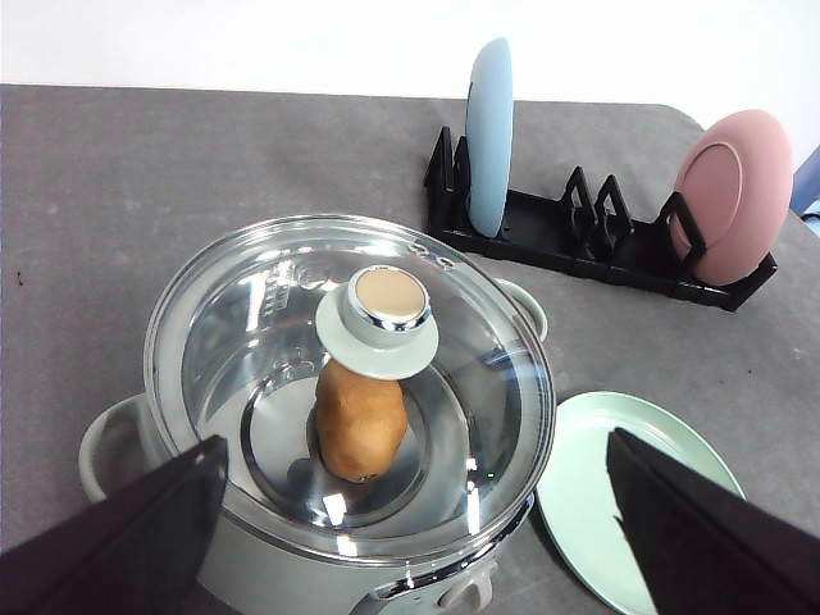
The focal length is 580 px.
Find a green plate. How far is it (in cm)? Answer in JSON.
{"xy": [577, 500], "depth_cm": 48.5}
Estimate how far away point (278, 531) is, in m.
0.27
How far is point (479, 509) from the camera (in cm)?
32.0
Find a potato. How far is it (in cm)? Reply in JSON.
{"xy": [360, 409], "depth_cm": 37.0}
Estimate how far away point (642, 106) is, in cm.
109.0
